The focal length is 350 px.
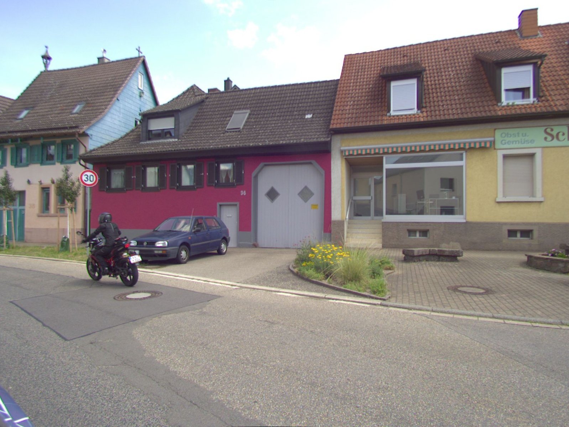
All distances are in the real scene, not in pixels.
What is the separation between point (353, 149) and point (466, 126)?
4.13 meters

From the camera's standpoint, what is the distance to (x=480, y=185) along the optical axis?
13.2m

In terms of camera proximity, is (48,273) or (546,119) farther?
(546,119)

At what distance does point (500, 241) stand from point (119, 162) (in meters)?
17.0

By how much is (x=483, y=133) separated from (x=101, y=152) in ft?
56.8

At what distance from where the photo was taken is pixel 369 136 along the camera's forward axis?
47.2 feet

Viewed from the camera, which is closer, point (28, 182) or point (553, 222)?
point (553, 222)

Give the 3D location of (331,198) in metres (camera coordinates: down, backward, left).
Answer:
(-0.62, -14.83, -1.95)

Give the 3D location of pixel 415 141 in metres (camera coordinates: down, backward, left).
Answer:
(-2.70, -13.90, -5.08)

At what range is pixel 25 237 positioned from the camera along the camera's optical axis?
1983 centimetres

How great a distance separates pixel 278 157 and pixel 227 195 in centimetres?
292

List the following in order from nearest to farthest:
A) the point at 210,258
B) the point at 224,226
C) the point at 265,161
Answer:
1. the point at 210,258
2. the point at 224,226
3. the point at 265,161

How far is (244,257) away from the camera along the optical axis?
12269 millimetres

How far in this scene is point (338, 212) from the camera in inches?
579

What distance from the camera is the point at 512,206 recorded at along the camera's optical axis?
1287 cm

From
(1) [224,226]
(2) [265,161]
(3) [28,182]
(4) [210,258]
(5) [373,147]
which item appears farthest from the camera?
(3) [28,182]

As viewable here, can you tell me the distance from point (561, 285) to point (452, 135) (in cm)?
785

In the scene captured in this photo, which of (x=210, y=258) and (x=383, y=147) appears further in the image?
(x=383, y=147)

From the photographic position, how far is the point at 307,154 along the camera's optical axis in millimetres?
15118

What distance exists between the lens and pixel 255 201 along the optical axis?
16.0 m

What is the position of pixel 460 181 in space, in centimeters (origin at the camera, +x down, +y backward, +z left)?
(-145, -1658, -807)

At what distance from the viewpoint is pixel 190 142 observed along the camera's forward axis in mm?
16698

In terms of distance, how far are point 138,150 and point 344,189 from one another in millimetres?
10094
